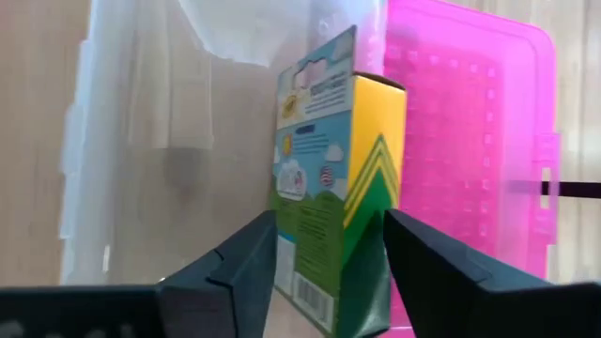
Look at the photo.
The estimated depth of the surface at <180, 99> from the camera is 15.8 cm.
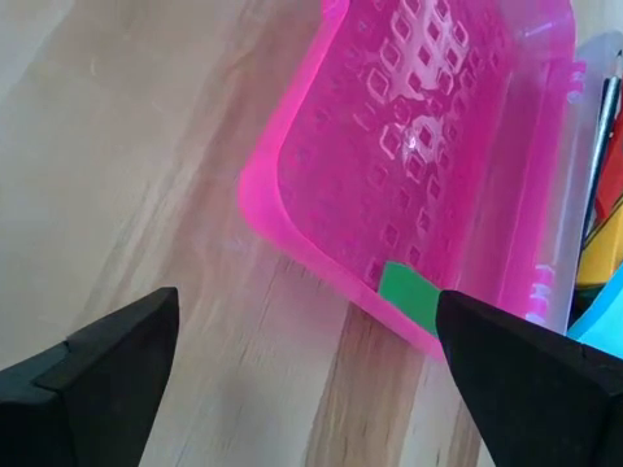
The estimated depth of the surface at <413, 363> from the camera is 17.6 cm.
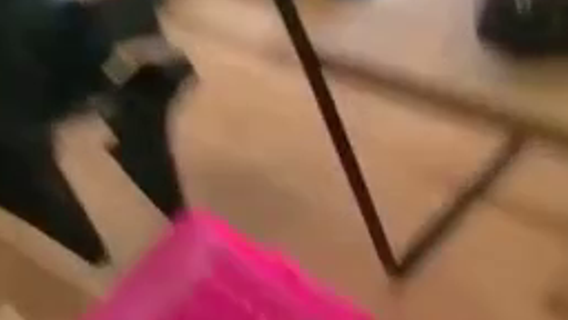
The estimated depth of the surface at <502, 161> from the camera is 42.4 cm.
